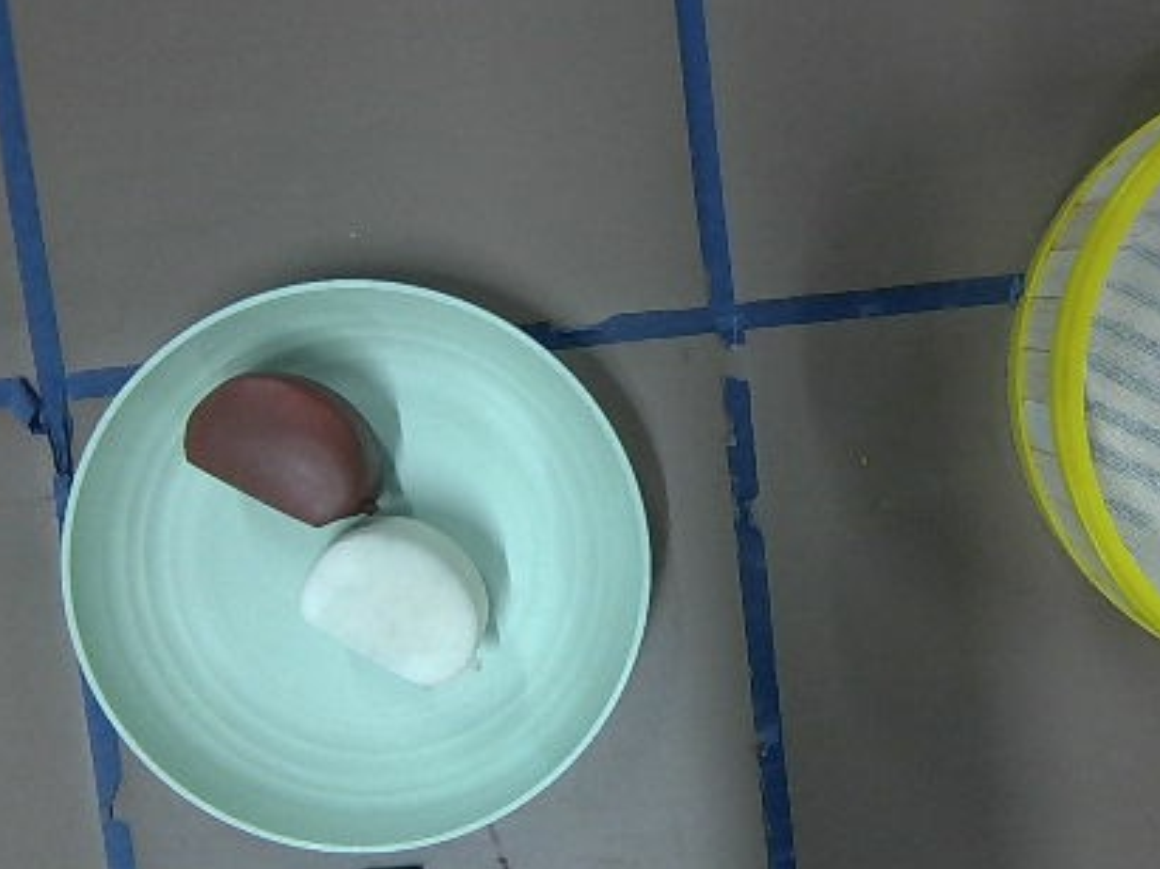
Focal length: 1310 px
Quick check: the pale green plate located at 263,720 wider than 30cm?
No.
